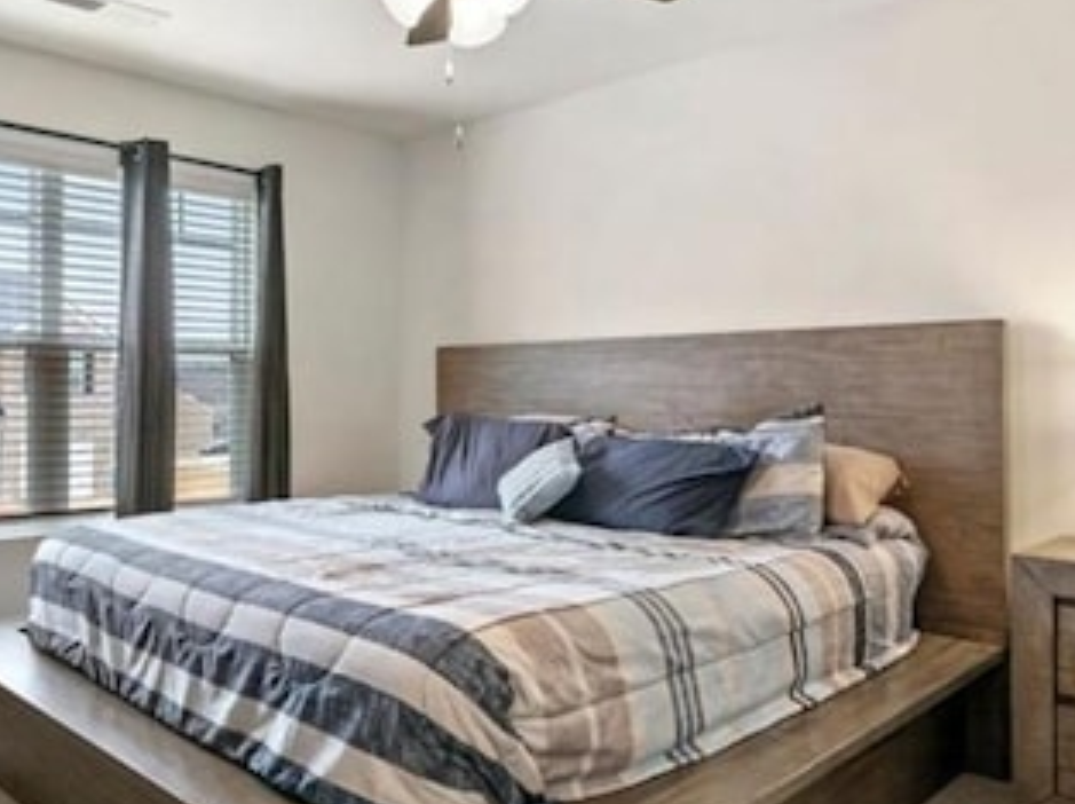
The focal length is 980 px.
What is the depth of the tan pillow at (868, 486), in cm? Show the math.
Edges: (852, 446), (852, 528)
Real size ≈ 26.9 cm
Size in pixels = 528 − 446 = 82 px
Distance from the camera = focal length × real size / size in pixels = 980 × 26.9 / 82 = 321.5 cm
